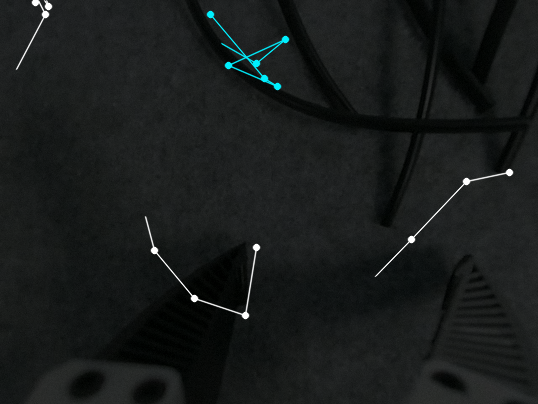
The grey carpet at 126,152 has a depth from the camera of 139 mm.
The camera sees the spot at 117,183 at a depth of 140 mm.
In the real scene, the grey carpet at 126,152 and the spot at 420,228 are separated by 105 mm, point to point.
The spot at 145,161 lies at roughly 138 mm from the camera.
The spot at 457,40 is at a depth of 121 mm.
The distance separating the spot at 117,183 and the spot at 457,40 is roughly 125 mm.
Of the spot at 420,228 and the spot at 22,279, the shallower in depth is the spot at 420,228.
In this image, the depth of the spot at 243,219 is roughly 132 mm.
